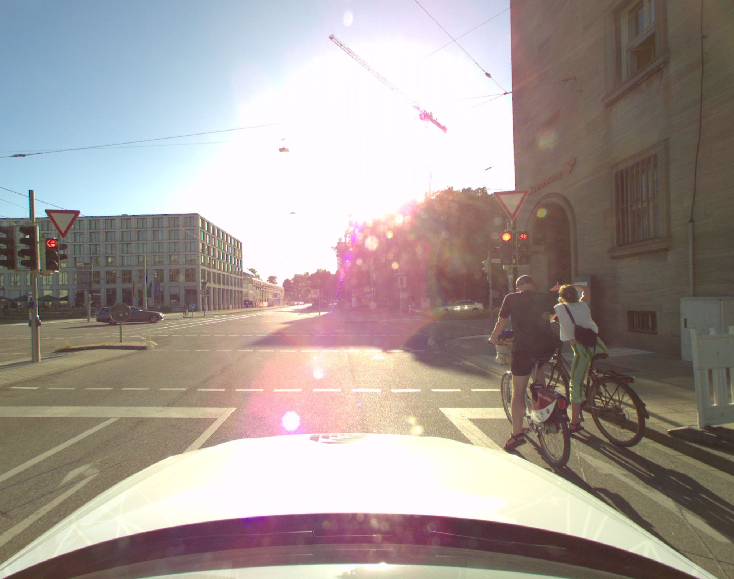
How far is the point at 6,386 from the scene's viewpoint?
588 centimetres

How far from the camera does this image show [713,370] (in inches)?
158

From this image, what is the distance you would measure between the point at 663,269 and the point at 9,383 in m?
14.0

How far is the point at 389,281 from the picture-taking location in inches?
1907

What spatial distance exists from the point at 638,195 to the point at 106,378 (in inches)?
518

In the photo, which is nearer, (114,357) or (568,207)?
(114,357)

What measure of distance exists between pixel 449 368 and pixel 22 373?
957cm

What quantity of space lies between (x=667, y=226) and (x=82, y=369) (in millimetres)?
13745

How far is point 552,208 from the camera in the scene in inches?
538

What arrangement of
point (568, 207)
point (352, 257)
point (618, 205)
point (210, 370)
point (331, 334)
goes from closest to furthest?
point (210, 370) → point (618, 205) → point (568, 207) → point (331, 334) → point (352, 257)

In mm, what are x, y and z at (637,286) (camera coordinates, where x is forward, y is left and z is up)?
(9456, -6624, 61)

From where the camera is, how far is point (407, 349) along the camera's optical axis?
38.7 feet

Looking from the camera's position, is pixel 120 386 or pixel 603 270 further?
pixel 603 270

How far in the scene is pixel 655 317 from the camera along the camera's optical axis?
898cm

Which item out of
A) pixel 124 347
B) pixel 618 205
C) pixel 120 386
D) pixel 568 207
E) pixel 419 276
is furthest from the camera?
pixel 419 276

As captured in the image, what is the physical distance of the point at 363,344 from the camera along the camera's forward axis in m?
12.8

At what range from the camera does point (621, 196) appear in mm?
9983

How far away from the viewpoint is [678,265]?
840cm

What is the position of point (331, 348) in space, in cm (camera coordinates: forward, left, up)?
(1161, 124, -197)

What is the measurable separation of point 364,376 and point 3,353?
13157 mm

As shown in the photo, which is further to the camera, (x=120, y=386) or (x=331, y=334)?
(x=331, y=334)

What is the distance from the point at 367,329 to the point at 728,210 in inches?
555

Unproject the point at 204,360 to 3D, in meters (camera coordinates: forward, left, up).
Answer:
(9.13, 4.47, -1.91)
